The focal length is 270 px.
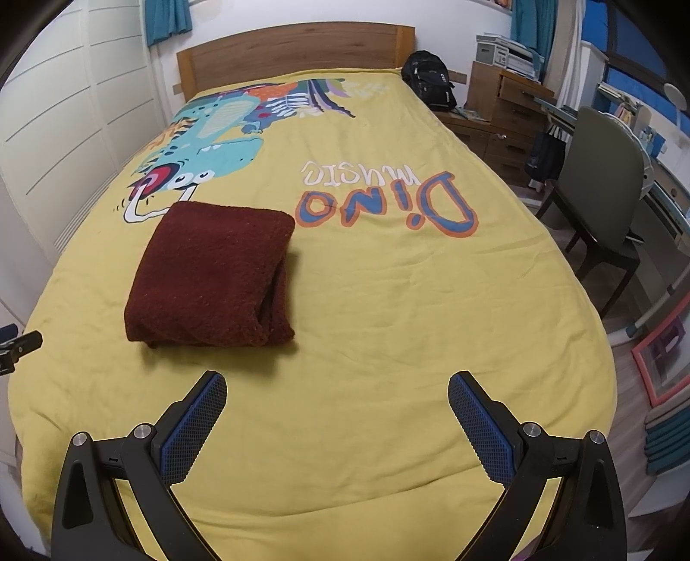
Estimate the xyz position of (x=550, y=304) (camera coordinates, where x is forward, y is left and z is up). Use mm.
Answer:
(350, -357, -15)

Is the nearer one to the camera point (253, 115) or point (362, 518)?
point (362, 518)

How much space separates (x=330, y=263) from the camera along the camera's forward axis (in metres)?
0.402

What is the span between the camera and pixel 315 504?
21.8 cm

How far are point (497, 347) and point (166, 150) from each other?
48.39 inches

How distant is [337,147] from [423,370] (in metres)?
0.634

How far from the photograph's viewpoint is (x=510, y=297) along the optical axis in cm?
36.0

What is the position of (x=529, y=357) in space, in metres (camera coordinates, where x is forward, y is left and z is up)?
(0.301, -0.267, -0.086)

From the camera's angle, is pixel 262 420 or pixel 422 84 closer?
pixel 262 420

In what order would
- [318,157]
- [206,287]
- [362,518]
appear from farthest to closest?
[318,157]
[206,287]
[362,518]

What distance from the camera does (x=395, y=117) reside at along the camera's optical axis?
2.922 feet

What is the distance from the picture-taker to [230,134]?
81.1cm

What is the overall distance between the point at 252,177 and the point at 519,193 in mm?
1874

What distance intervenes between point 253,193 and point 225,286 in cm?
31.9

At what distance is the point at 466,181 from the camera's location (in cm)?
56.6

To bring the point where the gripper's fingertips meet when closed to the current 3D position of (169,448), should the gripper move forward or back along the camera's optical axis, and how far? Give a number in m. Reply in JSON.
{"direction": "back", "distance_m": 0.071}

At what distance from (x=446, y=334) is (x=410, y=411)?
0.113m

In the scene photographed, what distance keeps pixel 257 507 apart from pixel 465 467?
0.772ft

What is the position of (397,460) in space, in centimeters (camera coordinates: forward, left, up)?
(24.4, -6.2, -17.8)

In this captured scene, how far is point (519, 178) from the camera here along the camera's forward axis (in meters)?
1.538

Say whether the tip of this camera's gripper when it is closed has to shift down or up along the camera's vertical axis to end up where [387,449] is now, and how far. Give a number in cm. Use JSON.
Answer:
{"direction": "down", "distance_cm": 12.9}

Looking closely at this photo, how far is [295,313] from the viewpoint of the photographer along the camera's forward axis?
354 millimetres

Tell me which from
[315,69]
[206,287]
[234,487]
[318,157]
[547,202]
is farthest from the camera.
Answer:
[315,69]

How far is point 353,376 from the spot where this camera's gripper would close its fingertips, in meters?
0.183

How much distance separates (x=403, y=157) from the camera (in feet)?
2.092

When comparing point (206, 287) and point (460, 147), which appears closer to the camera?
point (206, 287)

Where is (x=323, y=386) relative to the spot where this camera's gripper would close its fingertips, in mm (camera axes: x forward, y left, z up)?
(166, 21, -68)
